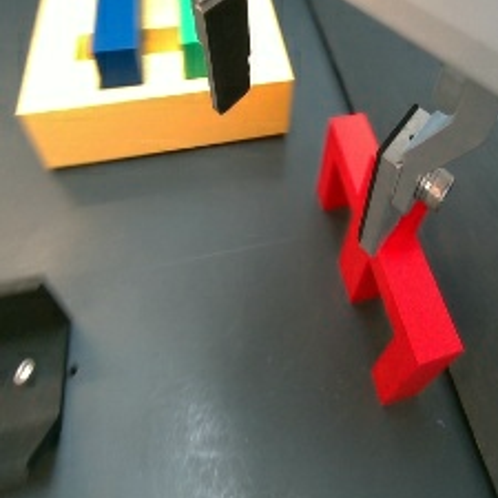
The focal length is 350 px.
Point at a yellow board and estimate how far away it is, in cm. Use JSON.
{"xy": [63, 107], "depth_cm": 28.2}
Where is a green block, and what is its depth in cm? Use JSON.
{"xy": [193, 56], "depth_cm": 29.5}
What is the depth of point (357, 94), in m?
0.375
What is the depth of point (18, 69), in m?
0.377
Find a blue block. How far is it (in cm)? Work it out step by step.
Location: (116, 45)
Edge pixels: (96, 16), (138, 16)
Size in pixels = 138 - 96 = 42 px
Real size ~ 3.5 cm
Distance from the camera = focal length * real size / size in pixels = 350 * 3.5 / 42 = 29.2 cm
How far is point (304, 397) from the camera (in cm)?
24.8
